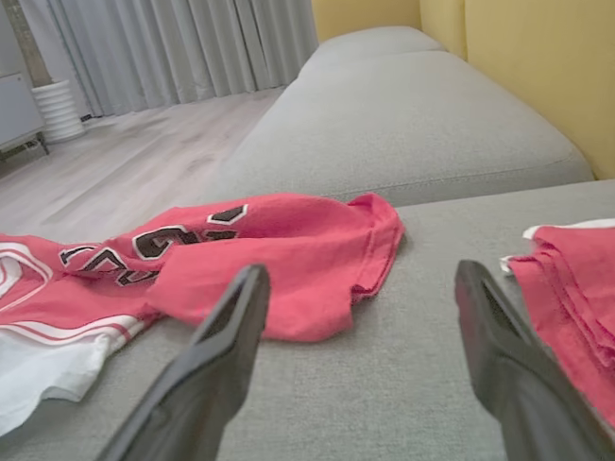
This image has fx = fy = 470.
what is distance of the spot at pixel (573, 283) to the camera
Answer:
0.222 meters, roughly.
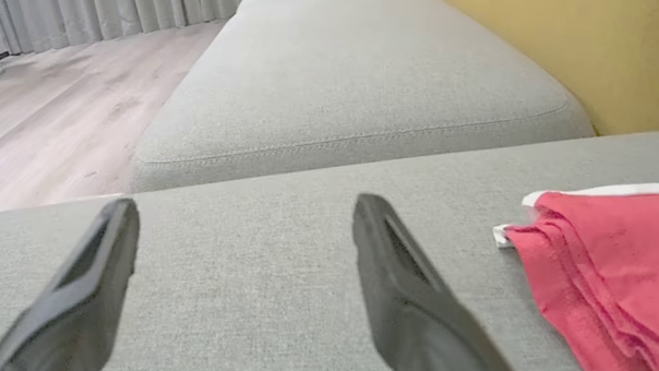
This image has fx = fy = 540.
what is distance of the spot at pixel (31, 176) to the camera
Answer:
1.518 meters, roughly.
